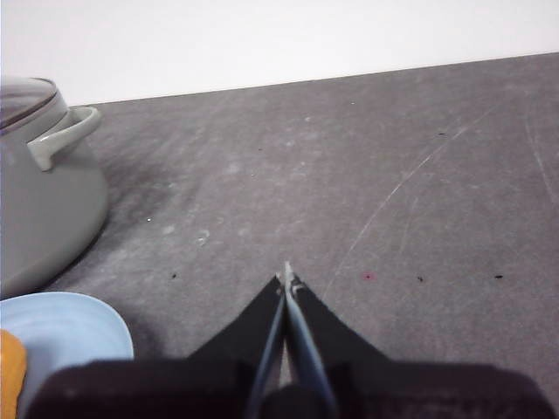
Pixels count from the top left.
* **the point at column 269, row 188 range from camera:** 42.6 centimeters
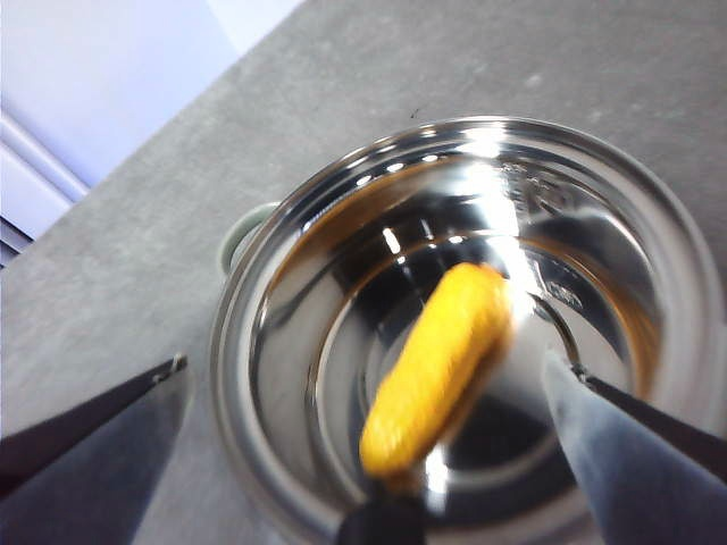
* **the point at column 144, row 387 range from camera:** 10.6 centimeters
